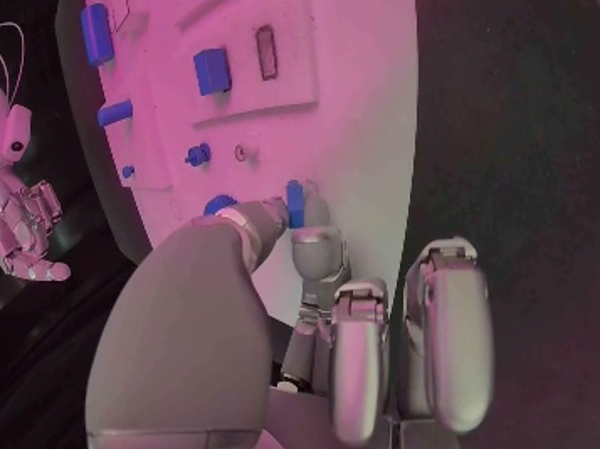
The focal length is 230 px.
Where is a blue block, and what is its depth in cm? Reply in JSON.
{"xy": [212, 71], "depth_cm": 11.8}
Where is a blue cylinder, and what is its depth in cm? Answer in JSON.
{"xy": [106, 115], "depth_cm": 18.1}
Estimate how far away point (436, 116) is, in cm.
8.3
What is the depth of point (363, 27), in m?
0.083
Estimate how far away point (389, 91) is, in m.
0.091
